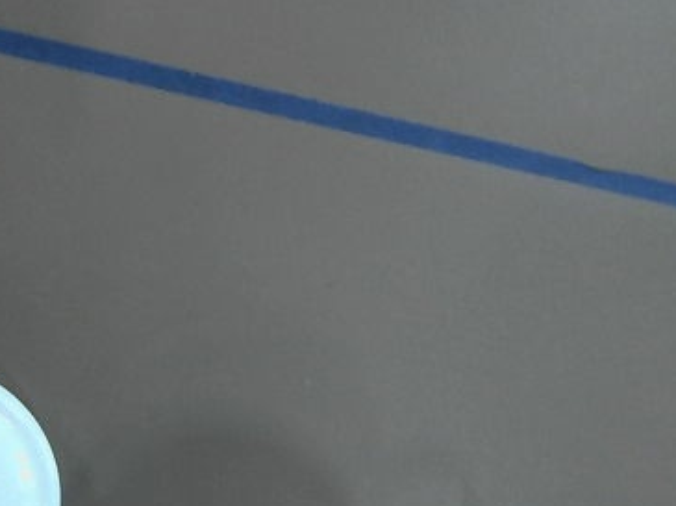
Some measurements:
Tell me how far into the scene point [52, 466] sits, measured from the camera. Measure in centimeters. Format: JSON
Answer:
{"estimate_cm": 31.9}
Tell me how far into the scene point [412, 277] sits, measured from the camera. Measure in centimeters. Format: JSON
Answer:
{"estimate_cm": 35.2}
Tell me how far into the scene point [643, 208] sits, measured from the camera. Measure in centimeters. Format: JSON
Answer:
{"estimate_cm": 37.1}
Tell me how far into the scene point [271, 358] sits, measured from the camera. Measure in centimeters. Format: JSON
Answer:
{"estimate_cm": 34.2}
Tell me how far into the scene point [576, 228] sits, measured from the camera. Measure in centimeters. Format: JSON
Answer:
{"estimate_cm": 36.6}
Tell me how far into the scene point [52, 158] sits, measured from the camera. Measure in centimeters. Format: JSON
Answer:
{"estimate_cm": 31.8}
